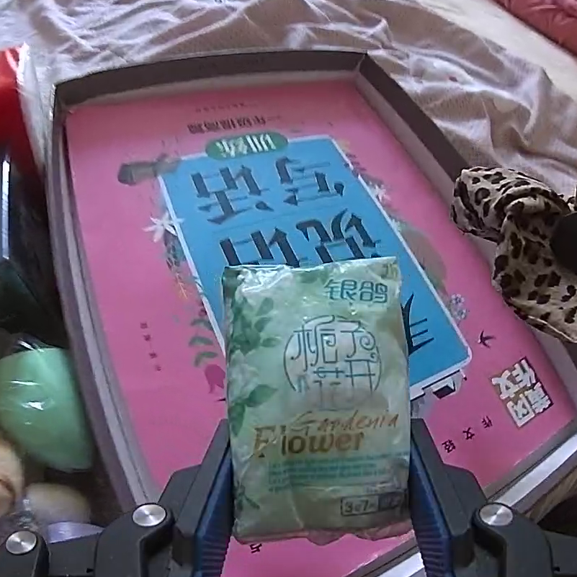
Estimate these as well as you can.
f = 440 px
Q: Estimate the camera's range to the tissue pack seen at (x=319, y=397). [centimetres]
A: 10cm
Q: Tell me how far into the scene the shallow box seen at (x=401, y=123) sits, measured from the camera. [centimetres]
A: 28cm
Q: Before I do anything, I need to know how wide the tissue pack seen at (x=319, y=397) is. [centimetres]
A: 4cm
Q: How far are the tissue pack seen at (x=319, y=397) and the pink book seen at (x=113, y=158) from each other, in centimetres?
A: 20cm
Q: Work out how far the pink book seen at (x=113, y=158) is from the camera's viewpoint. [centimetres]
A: 22cm
